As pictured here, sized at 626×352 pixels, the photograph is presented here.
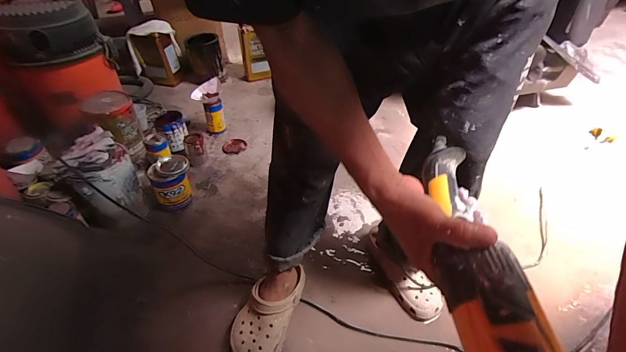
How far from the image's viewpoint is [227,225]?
3.272ft

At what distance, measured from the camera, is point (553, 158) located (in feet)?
4.682

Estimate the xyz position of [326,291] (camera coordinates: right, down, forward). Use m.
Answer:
(0.033, 0.290, 0.862)

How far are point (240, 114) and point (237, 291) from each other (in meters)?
0.858

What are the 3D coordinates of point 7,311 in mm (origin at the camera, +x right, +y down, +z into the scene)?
(-596, 264, 668)

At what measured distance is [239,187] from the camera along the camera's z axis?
1.144 metres

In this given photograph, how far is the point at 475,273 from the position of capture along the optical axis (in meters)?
0.310

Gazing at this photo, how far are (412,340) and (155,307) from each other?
0.612 m

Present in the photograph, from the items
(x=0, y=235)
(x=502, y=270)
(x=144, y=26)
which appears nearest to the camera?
(x=502, y=270)

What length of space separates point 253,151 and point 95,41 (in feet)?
2.327

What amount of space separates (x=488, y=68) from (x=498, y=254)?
29.3 cm

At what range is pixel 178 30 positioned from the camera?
1.690 metres

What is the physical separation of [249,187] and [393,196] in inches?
32.71

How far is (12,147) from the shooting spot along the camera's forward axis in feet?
3.505

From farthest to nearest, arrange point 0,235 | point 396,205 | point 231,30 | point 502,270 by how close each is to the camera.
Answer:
point 231,30 > point 0,235 > point 396,205 > point 502,270

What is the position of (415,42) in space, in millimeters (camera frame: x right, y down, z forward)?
(148, -194, 497)

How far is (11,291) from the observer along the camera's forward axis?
0.659 m

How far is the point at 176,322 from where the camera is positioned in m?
0.805

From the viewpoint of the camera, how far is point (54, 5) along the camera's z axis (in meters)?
1.222

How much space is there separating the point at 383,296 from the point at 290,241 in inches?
12.42

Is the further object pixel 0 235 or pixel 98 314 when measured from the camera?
pixel 98 314

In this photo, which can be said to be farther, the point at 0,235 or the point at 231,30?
the point at 231,30

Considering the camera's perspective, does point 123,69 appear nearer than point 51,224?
No
